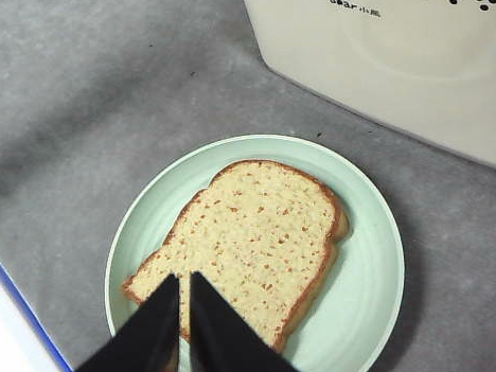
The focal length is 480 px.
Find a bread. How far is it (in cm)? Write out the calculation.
Position in the image: (262, 231)
Edge pixels: (183, 209), (310, 302)
Span in the image = √((310 − 183)² + (302 − 209)²) = 157 px
Real span ≈ 11.0 cm
Distance from the camera = focal length × real span ÷ span in the image = 480 × 11.0 ÷ 157 = 33.6 cm
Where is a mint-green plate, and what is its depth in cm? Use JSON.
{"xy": [341, 335], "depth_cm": 29.1}
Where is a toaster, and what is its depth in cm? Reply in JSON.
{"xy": [384, 17], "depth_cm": 25.6}
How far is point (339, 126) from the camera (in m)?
0.372
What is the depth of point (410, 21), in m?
0.245
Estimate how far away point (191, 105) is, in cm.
43.9
